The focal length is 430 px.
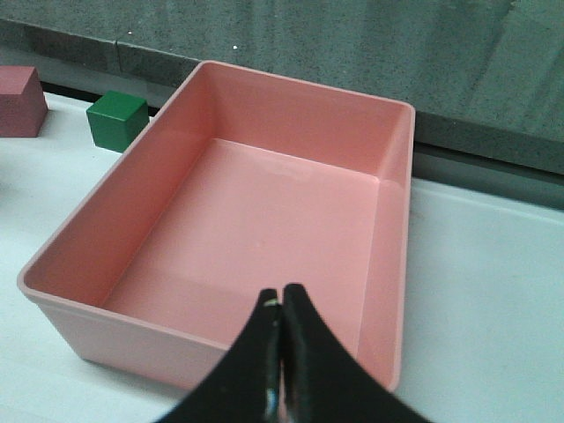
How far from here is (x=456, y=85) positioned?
53.2 cm

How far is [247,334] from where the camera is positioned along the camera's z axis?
8.8cm

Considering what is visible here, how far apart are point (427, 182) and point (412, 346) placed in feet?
0.756

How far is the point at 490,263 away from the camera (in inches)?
18.10

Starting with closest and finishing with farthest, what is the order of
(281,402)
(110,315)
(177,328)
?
(281,402)
(110,315)
(177,328)

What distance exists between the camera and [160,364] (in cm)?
30.3

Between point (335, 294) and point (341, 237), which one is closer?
point (335, 294)

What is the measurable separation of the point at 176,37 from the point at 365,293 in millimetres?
379

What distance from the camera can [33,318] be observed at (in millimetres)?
363

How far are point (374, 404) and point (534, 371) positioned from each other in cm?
39.2

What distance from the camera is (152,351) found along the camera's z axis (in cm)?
28.8

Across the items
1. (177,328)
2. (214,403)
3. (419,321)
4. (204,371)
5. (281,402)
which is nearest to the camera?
(214,403)

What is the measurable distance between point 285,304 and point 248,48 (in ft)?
1.619

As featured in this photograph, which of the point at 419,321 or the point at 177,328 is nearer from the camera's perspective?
the point at 177,328

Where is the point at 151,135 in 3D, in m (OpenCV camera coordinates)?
(-0.117, -0.060, 0.398)

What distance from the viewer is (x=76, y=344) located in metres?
0.320

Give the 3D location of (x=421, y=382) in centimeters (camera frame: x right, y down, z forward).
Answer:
(11.7, 14.9, 36.0)

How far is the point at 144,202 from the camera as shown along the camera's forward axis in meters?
0.412

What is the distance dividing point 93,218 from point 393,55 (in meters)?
0.431

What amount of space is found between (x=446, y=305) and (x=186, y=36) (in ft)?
1.411

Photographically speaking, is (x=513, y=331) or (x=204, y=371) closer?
(x=204, y=371)

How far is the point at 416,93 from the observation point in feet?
1.665

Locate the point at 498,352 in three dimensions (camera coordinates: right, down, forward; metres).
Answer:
(0.193, 0.133, 0.386)
